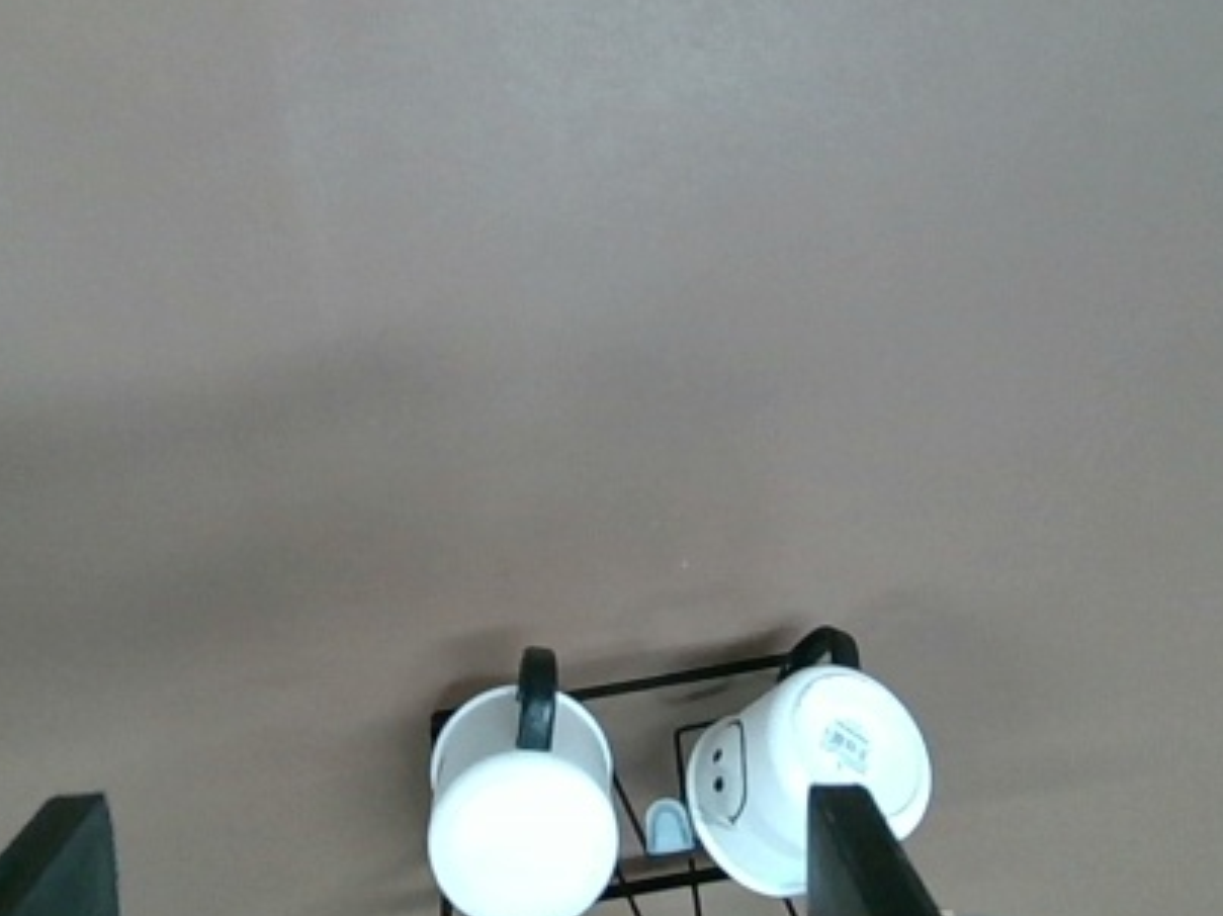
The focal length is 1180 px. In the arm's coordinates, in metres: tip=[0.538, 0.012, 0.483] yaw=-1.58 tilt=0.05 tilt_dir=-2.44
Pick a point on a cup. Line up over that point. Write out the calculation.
Cup: pixel (523, 838)
Going straight down, the gripper lands at: (484, 356)
Error right in the image ≈ 0.013 m
Error up in the image ≈ -0.202 m
Image right, in the arm's axes = (cos(yaw), sin(yaw)) = (cos(-1.58), sin(-1.58)) = (-0.009, -1.000)
Image up, in the arm's axes = (-sin(yaw), cos(yaw)) = (1.000, -0.009)
Move = error right * image right + error up * image up = 0.013 * (-0.009, -1.000) + (-0.202) * (1.000, -0.009) = (-0.202, -0.011) m
Goal = tip + move = (0.538, 0.012) + (-0.202, -0.011) = (0.336, 0.001) m
Length of the move = sqrt((-0.202)^2 + (-0.011)^2) = 0.202 m
Already lined up (within 0.02 m)? 0.202 >= 0.02, so no
